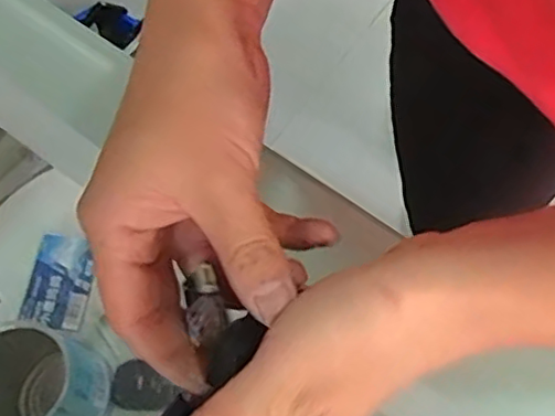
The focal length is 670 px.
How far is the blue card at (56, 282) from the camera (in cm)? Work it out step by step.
Endpoints: (76, 236), (48, 328)
True size ≈ 8.1 cm
Size in pixels = √((76 − 48)² + (328 − 236)²) = 96 px
Distance from the camera = focal length × true size / size in pixels = 670 × 8.1 / 96 = 56.5 cm
